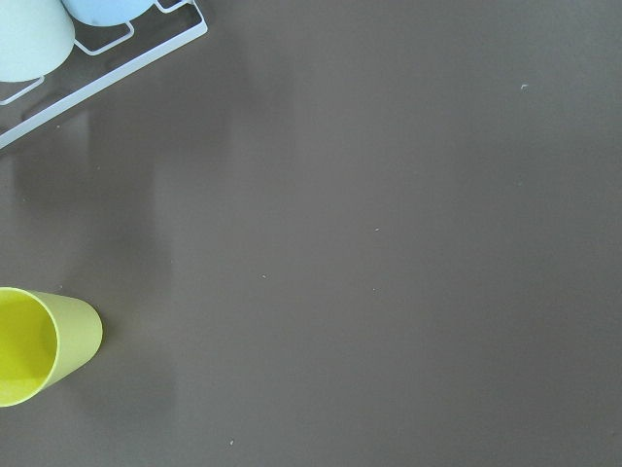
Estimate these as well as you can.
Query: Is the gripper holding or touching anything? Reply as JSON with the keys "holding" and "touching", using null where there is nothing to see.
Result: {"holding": null, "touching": null}
Query: From the viewpoint of this shot, is the yellow cup near (38, 344) under 60 centimetres away?
Result: yep
Query: How far back from the lens is point (273, 351) in cm? No need to be exact. Number only.
Result: 37
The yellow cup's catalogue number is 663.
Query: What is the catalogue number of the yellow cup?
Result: It is 663.
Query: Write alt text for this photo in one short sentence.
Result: A yellow cup lies on its side on a grey-brown surface, with part of a white rack holding cups in the corner.
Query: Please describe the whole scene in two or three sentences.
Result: A mostly bare grey-brown surface with a few small pale specks fills the view. A yellow cup lies on its side at the left edge, with its open end facing left. In the top left corner, part of a white rack can be seen with a pale cup and a light blue one.
